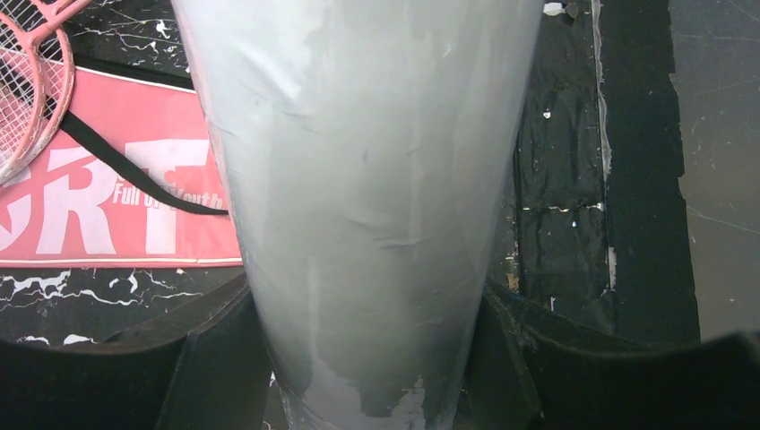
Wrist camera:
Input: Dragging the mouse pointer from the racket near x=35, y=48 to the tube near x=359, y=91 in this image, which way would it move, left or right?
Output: right
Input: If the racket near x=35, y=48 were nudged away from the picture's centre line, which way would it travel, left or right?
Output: left
